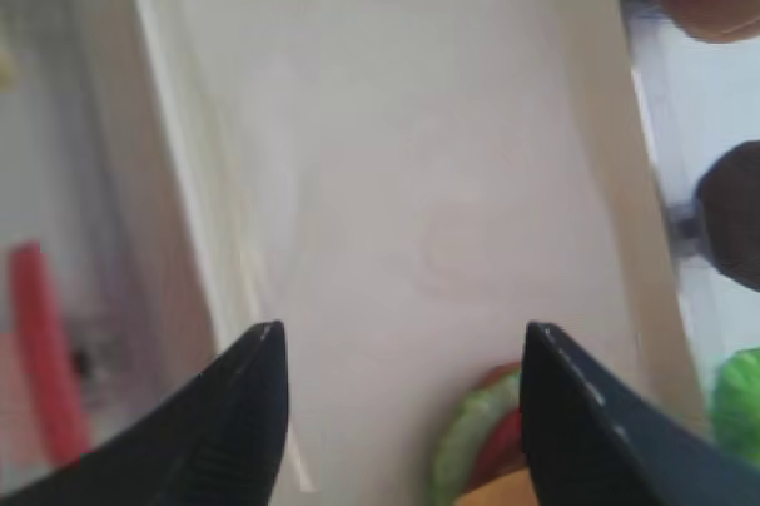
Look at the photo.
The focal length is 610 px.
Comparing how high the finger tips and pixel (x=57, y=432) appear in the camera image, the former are higher.
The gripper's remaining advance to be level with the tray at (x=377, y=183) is 16.9 cm.
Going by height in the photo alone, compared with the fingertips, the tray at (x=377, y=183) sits higher.
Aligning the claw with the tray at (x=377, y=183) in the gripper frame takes 1.1 cm left and 2.4 cm down.
